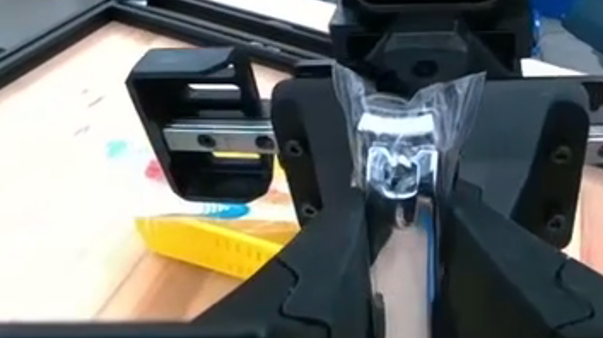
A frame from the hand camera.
pixel (448,62) distance to camera = 15.2 cm
estimated depth of pixel (277,48) = 59.6 cm
pixel (586,205) depth value = 46.9 cm
sensor-to-pixel (152,28) distance = 61.7 cm
pixel (306,140) rearward offset from pixel (444,145) = 4.8 cm
3D distance between pixel (448,62) and pixel (306,140) = 4.6 cm
measured depth of pixel (187,277) = 38.5 cm
